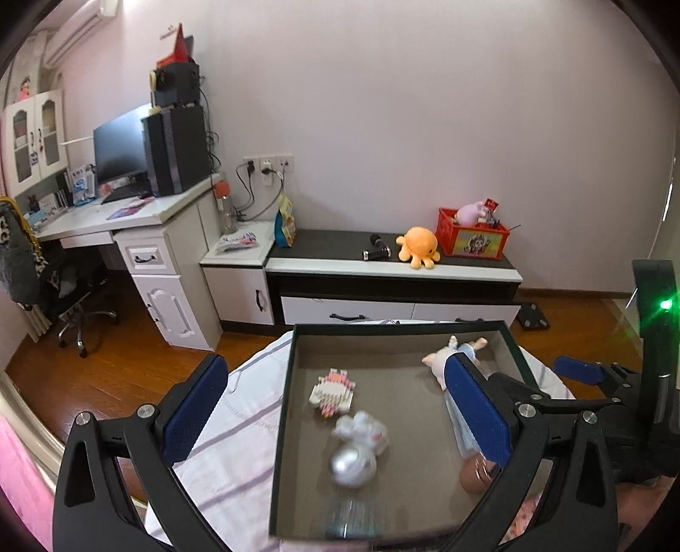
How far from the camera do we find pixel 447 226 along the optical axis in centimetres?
112.1

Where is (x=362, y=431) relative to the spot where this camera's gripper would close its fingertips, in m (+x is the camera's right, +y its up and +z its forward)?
(0.025, -0.098, 0.071)

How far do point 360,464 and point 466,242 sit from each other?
1.142 meters

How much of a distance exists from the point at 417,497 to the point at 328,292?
0.972m

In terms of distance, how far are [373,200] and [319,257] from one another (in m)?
0.407

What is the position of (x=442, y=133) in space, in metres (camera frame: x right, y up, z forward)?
(0.507, 0.685, 1.009)

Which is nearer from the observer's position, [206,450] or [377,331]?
[206,450]

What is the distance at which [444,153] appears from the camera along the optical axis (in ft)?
3.500

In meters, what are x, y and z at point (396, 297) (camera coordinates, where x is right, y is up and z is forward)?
(0.267, -0.076, 1.095)

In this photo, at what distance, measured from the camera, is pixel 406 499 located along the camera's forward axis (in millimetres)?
178

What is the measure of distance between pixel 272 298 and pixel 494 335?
3.252 feet

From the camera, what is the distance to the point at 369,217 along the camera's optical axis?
128.4 centimetres

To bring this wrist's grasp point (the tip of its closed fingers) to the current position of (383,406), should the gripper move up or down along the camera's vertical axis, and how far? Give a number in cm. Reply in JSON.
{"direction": "down", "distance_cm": 10.9}

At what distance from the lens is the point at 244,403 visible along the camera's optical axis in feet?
0.879

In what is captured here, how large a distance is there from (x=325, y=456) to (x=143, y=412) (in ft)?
0.710

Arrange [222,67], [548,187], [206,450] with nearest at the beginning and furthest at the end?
[206,450] < [222,67] < [548,187]

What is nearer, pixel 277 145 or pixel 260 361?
pixel 260 361

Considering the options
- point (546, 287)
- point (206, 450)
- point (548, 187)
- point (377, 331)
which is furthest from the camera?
point (546, 287)

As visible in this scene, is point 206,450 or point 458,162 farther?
point 458,162

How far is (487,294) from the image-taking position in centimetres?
109.7

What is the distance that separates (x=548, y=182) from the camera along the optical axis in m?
1.055

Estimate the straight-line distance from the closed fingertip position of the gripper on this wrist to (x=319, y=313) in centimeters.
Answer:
105.0

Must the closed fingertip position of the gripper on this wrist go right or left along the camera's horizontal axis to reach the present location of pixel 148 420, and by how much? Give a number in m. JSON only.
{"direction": "left", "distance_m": 0.057}

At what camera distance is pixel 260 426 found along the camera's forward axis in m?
0.246

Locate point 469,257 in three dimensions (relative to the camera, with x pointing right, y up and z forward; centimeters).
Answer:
(65.1, 10.4, 113.0)

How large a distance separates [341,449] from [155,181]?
3.715 feet

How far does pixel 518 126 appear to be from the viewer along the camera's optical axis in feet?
3.003
